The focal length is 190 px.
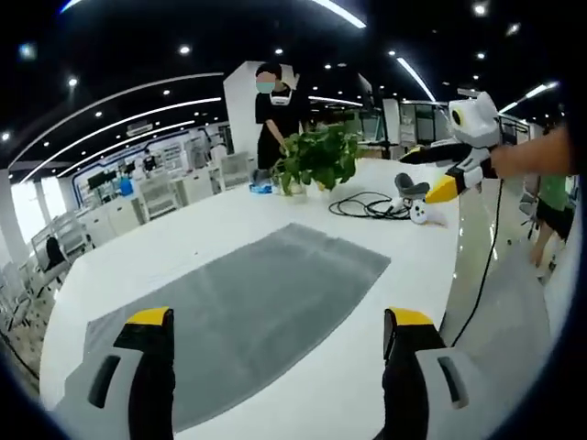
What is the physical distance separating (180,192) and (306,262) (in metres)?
2.75

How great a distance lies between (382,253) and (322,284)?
174mm

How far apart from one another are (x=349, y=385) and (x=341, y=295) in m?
0.18

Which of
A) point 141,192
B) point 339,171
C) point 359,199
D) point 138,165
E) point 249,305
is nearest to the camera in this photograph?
point 249,305

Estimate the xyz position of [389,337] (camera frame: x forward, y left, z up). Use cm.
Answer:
(7.5, -5.1, -5.7)

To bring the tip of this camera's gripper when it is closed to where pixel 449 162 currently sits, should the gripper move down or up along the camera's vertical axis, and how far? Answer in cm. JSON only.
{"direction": "up", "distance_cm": 15.7}

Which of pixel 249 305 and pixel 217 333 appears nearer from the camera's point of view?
pixel 217 333

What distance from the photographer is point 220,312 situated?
13.08 inches

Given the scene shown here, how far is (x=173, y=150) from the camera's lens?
16.757 ft

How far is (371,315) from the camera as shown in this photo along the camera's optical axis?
28.2cm

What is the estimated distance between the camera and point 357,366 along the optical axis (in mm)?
205

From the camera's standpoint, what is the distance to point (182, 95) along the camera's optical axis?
147.42 inches

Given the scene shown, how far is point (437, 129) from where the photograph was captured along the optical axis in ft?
14.98

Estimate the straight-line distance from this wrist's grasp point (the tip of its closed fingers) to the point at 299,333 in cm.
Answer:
19.9

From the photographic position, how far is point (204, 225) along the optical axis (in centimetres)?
74.4

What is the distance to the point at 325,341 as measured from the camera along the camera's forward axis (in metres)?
0.26

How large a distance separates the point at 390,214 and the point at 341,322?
1.430ft

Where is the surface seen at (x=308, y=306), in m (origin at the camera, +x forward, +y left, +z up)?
(0.326, -0.038, -0.148)

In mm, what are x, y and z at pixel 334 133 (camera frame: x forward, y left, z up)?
(676, -179, 347)

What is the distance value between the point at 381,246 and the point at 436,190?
302mm

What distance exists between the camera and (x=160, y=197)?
2369mm

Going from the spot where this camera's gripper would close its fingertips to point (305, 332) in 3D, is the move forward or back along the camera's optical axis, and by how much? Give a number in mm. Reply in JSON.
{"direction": "forward", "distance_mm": 153}

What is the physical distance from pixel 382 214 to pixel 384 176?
23.20 inches

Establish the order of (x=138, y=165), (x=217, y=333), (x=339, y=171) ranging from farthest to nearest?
(x=138, y=165)
(x=339, y=171)
(x=217, y=333)

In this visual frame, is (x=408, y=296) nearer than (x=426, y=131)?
Yes

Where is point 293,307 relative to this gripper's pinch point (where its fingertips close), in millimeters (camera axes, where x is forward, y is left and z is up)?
(206, -12, -101)
